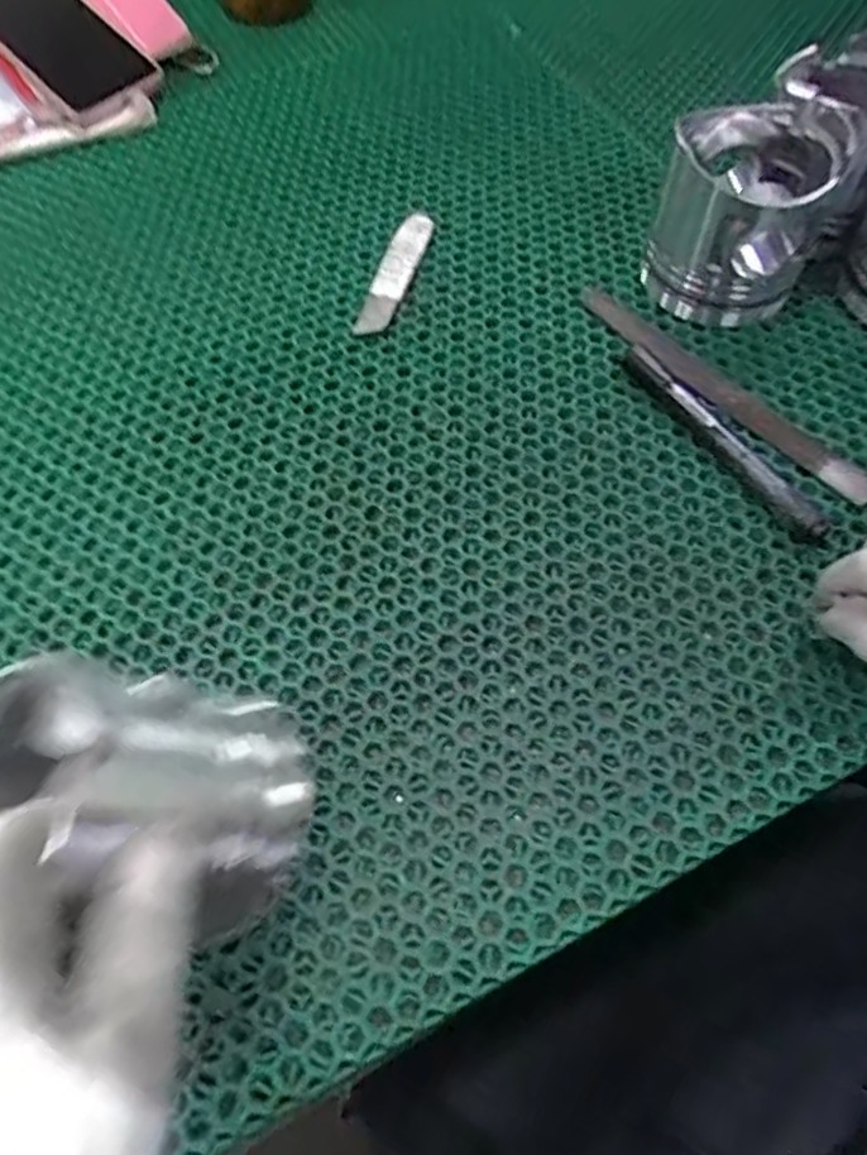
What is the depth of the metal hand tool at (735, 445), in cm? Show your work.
Edge pixels: (628, 347), (824, 536)
Real span across the view ≈ 14.8 cm
Span in the image = √((824 - 628)² + (536 - 347)²) = 272 px
Focal length ≈ 780 px
Distance = focal length · real span / span in the image = 780 · 14.8 / 272 = 42.4 cm
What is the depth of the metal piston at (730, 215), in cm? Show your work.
Edge pixels: (774, 103), (720, 328)
Real span across the view ≈ 13.8 cm
Span in the image = √((774 - 720)² + (328 - 103)²) = 231 px
Distance = focal length · real span / span in the image = 780 · 13.8 / 231 = 46.6 cm
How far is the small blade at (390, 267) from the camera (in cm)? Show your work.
Edge pixels: (423, 213), (366, 336)
Real span across the view ≈ 8.6 cm
Span in the image = √((423 - 366)² + (336 - 213)²) = 136 px
Distance = focal length · real span / span in the image = 780 · 8.6 / 136 = 49.3 cm
